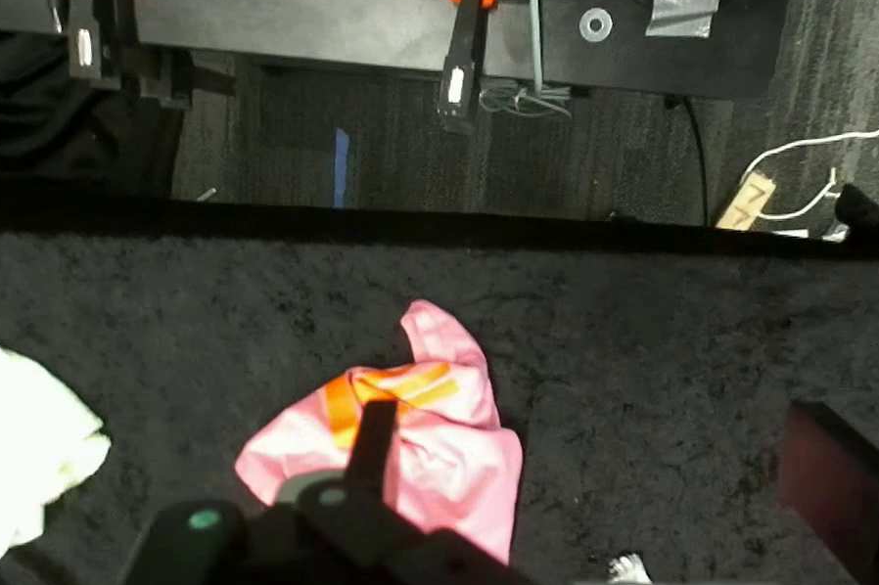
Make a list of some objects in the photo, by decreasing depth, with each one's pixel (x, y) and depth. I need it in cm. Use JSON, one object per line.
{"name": "wooden block", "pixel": [745, 207], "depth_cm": 140.5}
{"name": "pink cloth", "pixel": [451, 464], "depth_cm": 49.4}

